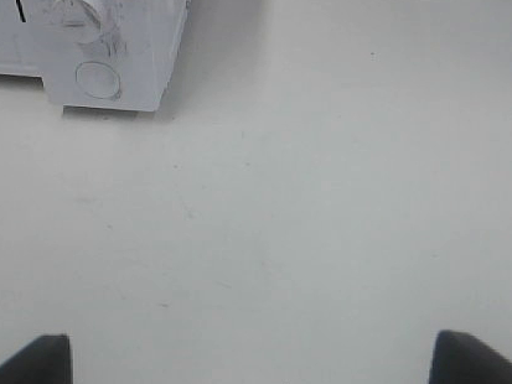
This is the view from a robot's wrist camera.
Operator: Dragging the microwave at column 79, row 16 to the left in the image: toward the centre or away from the centre?
Robot: away from the centre
Operator: Which half, top or bottom, does the microwave at column 79, row 16 occupy after the frame is given a three-quarter turn anticlockwise?
Robot: top
